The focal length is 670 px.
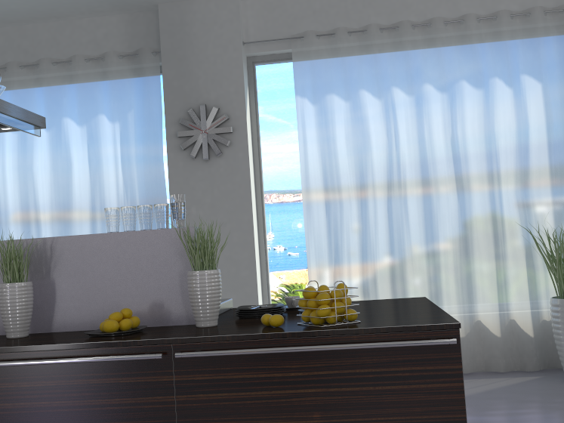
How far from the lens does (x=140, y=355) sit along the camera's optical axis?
2.54 m

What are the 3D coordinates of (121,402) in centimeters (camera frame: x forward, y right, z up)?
(259, -62, -74)

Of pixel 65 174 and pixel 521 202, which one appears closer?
pixel 521 202

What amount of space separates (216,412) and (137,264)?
2.83ft

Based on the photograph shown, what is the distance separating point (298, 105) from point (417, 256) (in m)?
1.72

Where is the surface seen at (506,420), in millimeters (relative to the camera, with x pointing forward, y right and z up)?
(4237, 1423, -1320)

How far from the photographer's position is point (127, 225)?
123 inches

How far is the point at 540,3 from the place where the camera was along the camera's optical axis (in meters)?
5.92

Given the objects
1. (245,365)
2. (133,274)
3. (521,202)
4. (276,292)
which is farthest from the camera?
(276,292)

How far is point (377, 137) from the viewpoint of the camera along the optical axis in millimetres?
5947

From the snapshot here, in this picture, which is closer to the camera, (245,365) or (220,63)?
(245,365)

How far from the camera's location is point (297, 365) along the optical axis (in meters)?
2.52

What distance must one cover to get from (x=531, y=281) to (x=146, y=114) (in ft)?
12.2

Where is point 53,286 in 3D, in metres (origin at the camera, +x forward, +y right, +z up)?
(3.14, -1.07, -0.35)

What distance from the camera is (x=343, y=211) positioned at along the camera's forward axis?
5.97 metres

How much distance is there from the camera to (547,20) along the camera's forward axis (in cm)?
584

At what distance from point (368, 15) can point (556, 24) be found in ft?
5.36

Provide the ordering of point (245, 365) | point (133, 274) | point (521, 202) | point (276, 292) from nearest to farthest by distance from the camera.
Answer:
point (245, 365)
point (133, 274)
point (521, 202)
point (276, 292)

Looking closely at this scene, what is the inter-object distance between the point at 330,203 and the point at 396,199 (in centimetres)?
58

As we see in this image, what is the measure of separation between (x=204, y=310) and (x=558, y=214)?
154 inches

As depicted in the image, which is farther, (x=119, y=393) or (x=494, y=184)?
(x=494, y=184)

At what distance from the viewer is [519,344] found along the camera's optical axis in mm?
5735

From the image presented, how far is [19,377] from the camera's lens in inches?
104
